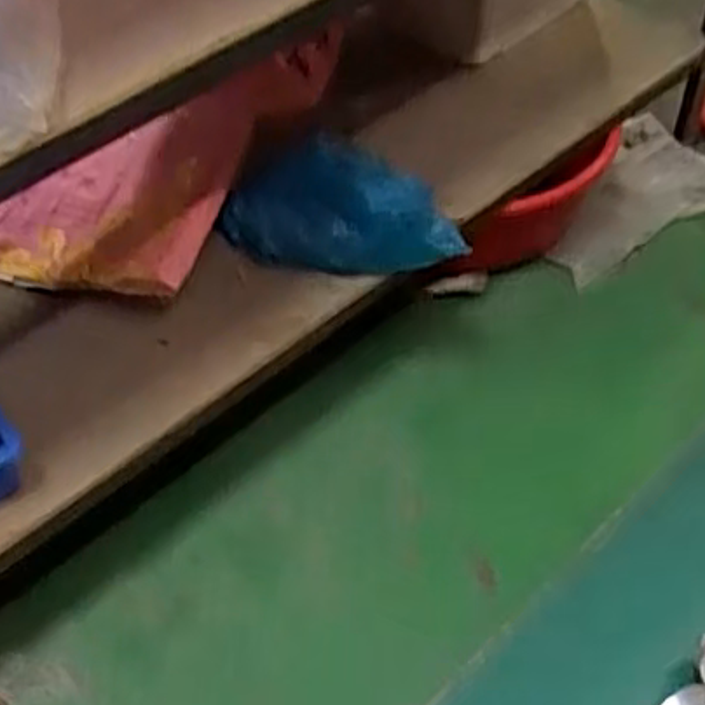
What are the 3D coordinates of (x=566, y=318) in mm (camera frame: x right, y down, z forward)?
(297, -42, 1413)

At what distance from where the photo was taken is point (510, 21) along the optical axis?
4.665ft

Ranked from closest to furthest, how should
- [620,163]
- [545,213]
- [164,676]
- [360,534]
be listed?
[164,676], [360,534], [545,213], [620,163]

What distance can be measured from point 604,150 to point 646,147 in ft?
0.772

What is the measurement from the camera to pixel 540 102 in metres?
1.320

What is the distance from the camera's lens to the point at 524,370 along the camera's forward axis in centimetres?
136.7

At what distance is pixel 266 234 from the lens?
3.989 ft

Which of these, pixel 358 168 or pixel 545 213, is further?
pixel 545 213

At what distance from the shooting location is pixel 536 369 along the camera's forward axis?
53.86 inches

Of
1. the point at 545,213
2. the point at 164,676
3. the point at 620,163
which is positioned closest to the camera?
the point at 164,676

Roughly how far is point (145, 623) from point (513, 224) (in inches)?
27.41

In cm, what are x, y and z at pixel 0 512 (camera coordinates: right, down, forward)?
(-35.5, 16.1, 96.5)

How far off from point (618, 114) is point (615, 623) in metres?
1.118

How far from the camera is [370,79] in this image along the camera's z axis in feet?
4.550

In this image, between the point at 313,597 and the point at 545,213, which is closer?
the point at 313,597

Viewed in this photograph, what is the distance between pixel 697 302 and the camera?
140.2cm

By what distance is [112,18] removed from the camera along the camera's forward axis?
87.5 centimetres

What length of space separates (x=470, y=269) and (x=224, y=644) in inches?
24.68

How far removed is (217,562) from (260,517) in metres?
0.084

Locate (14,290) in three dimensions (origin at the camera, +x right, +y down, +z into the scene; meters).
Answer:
(-0.417, -0.074, 1.214)

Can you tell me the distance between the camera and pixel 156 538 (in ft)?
3.972

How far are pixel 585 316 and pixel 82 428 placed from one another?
2.377 ft
